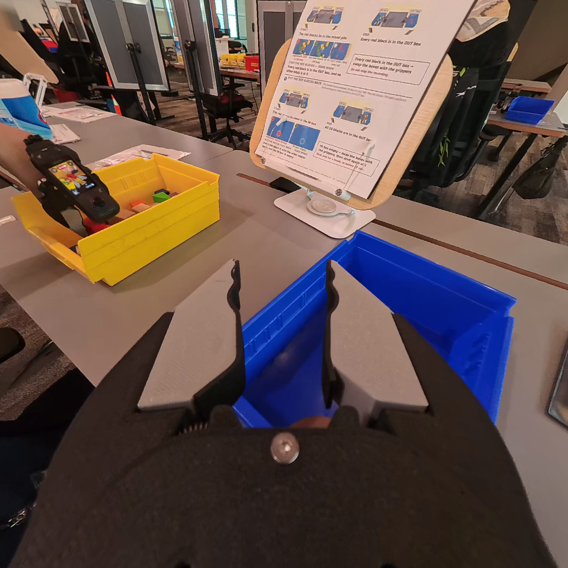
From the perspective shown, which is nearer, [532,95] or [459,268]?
[459,268]

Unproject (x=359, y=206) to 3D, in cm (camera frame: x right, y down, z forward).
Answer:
(13.4, -13.8, 42.4)

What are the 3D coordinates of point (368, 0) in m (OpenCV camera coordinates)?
(0.136, -0.458, 0.384)

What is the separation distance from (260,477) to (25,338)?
1.714m

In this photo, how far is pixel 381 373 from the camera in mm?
69

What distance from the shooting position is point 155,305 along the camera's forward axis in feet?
1.256

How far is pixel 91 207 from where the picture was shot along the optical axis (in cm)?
35.1

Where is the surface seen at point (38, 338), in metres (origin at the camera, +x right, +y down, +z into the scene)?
(-1.207, 0.270, 1.172)

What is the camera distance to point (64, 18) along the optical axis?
2753 millimetres

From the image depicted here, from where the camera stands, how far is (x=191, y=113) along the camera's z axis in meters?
4.304

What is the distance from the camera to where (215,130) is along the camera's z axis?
3354 millimetres

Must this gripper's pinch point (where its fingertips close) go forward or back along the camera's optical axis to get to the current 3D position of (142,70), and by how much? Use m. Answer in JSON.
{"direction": "forward", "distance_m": 0.958}

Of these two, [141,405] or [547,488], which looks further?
[547,488]

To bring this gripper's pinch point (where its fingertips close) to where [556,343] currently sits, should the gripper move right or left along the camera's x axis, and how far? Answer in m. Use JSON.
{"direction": "right", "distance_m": 0.410}

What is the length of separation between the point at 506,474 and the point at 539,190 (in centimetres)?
241.8

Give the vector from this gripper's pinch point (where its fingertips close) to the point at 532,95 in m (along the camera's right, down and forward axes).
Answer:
(2.604, -1.964, 2.343)

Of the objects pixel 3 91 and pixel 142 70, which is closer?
pixel 3 91

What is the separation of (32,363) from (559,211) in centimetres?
398.1

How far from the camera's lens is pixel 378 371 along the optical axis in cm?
7.0

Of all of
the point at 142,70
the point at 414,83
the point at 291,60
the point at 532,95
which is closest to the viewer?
the point at 414,83

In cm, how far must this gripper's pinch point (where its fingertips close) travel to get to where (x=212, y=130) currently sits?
397.1

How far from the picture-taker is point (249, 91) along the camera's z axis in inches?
193.23

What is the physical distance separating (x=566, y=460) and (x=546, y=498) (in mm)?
55

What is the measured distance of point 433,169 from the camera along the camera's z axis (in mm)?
1553

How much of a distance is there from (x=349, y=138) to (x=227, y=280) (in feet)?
1.376

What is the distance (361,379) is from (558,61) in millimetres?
7607

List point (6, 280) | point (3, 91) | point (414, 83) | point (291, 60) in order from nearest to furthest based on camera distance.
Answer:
point (414, 83), point (6, 280), point (291, 60), point (3, 91)
